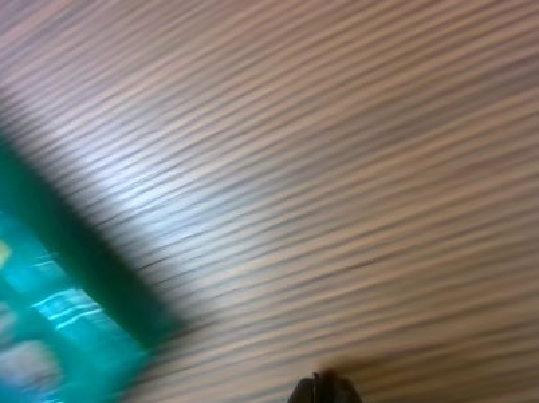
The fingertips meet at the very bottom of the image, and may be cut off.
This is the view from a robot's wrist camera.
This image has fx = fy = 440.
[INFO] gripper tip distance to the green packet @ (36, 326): 0.073m
